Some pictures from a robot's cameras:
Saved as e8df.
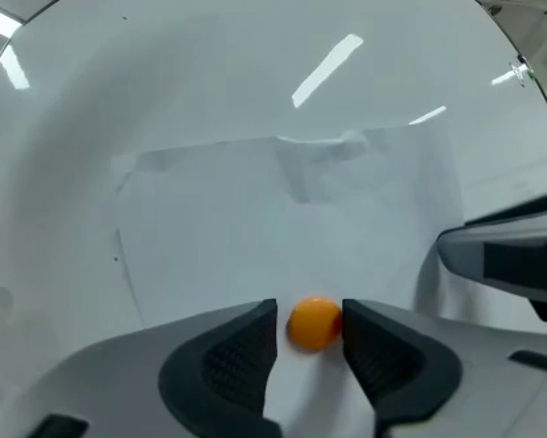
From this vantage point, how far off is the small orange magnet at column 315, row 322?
around 10.6 centimetres
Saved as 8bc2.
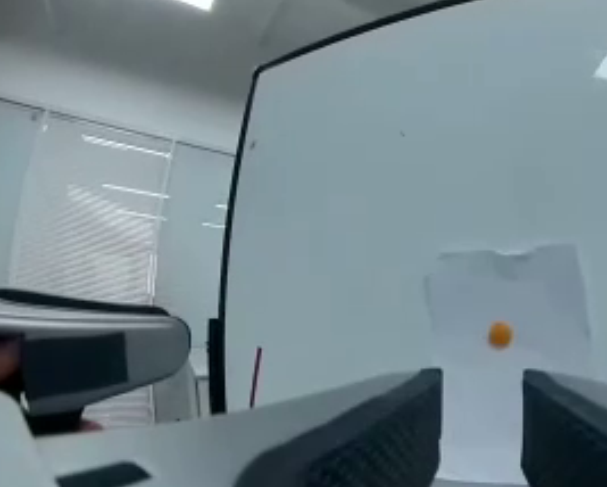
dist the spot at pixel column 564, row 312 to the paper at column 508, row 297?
around 7.7 centimetres
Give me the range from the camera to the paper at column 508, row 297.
around 38.6 centimetres
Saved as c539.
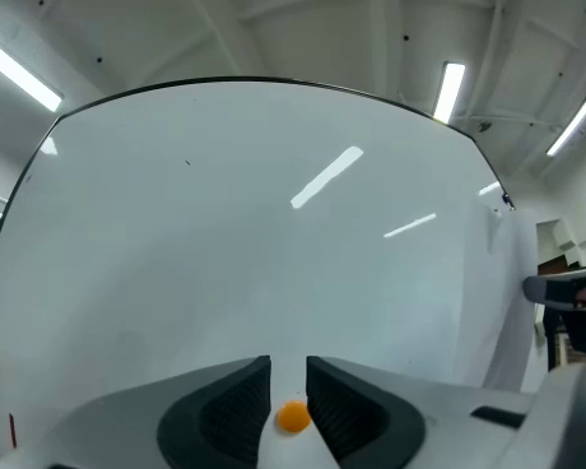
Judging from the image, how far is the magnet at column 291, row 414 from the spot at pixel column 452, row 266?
around 28.8 centimetres
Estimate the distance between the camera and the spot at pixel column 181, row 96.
around 31.3 centimetres
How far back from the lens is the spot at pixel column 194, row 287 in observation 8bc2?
around 322.8 centimetres
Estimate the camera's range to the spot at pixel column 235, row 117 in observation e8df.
around 12.4 centimetres
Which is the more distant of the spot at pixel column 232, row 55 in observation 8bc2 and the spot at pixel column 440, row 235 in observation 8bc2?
the spot at pixel column 232, row 55 in observation 8bc2
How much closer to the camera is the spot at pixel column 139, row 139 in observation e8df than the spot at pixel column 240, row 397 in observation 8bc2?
62.2 centimetres
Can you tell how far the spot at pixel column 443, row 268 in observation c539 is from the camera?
around 23.1 centimetres
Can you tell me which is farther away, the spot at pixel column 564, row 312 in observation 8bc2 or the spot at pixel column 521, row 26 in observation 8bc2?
the spot at pixel column 521, row 26 in observation 8bc2
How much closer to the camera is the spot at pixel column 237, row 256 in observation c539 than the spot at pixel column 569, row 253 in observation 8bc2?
14.3 centimetres
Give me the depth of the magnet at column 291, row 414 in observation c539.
around 12.9 centimetres
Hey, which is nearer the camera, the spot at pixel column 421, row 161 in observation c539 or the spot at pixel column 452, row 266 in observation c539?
the spot at pixel column 452, row 266 in observation c539
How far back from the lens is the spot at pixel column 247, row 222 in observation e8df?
around 11.6 centimetres
